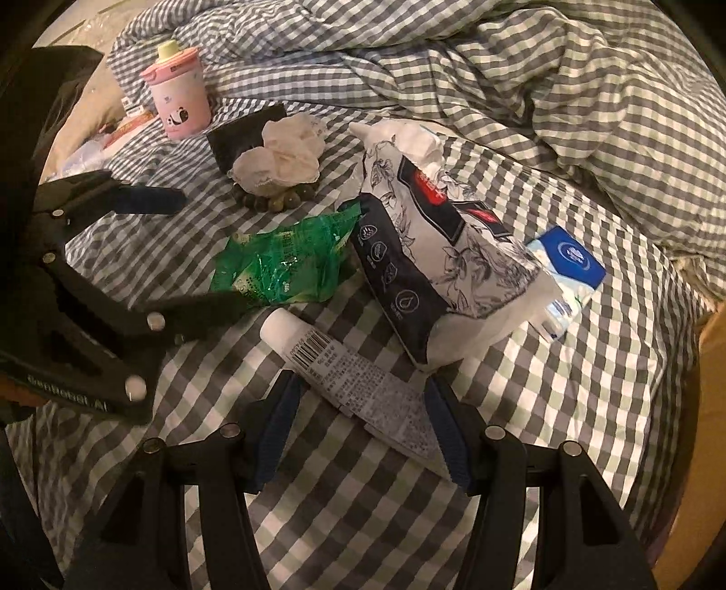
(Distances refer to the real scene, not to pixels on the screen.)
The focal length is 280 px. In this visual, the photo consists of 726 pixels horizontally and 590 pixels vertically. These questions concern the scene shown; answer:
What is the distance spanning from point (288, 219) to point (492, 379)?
16.0cm

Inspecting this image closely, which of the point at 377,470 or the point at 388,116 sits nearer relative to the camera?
the point at 377,470

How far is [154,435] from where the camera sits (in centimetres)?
10.9

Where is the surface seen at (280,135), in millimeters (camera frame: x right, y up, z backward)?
(-61, 126, -175)

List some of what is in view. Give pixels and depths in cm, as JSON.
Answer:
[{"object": "white tube", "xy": [354, 377], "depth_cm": 12.8}, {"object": "tissue pack", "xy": [436, 254], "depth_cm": 11.1}]

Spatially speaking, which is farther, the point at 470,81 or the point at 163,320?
the point at 470,81

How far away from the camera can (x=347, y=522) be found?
9.5 centimetres

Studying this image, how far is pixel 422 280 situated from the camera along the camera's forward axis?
0.116m

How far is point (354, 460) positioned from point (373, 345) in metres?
0.056

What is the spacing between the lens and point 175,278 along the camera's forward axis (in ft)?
0.519

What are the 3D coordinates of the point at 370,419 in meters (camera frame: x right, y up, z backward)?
(0.003, -0.051, -0.118)

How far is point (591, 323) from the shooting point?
0.460 ft

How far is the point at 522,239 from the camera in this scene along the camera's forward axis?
17.3 centimetres

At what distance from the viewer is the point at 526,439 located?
110 mm

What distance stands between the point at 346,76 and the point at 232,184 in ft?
0.647

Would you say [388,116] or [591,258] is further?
[388,116]

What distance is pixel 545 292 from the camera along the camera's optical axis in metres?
0.099
